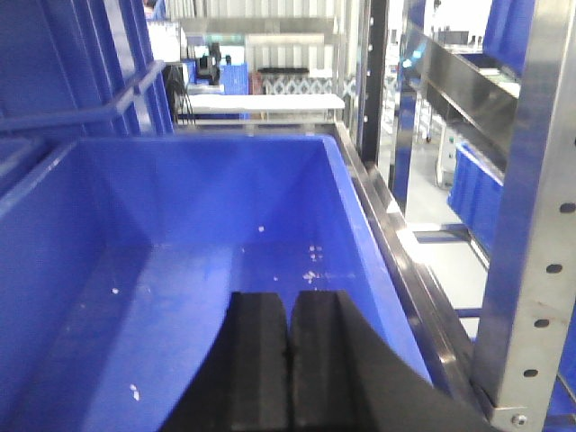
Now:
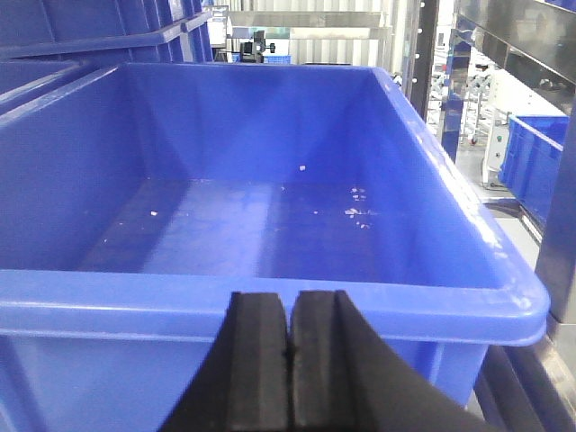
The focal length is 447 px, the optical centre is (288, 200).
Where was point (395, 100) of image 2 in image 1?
[344, 191]
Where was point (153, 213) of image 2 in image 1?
[114, 291]
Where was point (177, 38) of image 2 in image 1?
[131, 104]
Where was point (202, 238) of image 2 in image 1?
[166, 318]
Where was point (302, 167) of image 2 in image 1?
[261, 228]
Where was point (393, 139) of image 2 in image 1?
[343, 233]
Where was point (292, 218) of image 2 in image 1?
[253, 287]
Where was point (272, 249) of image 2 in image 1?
hidden
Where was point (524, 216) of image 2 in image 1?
[473, 241]
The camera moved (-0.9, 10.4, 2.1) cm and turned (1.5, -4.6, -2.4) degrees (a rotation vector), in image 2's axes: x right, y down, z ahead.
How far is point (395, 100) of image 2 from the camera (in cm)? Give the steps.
In image 1: (344, 191)
Lens distortion: small
Corrected for the turn = (344, 191) rotated by (-1.5, 4.6, 2.4) degrees = (381, 206)
Shift in y = 206 - 100 = 106 px
Pixels from centre = 206 - 200 = 6 px
Depth = (focal length * move down - pixels from centre * move ahead) / shift = (447 * 10.4 - 6 * 2.1) / 106 = (4648.8 - 12.6) / 106 = 4636.2 / 106 = 43.7 cm
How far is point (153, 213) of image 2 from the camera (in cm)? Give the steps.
In image 1: (114, 291)
Lens distortion: small
Corrected for the turn = (114, 291) rotated by (-1.5, 4.6, 2.4) degrees = (150, 294)
Shift in y = 294 - 213 = 81 px
Pixels from centre = 294 - 200 = 94 px
Depth = (focal length * move down - pixels from centre * move ahead) / shift = (447 * 10.4 - 94 * 2.1) / 81 = (4648.8 - 197.4) / 81 = 4451.4 / 81 = 55.0 cm
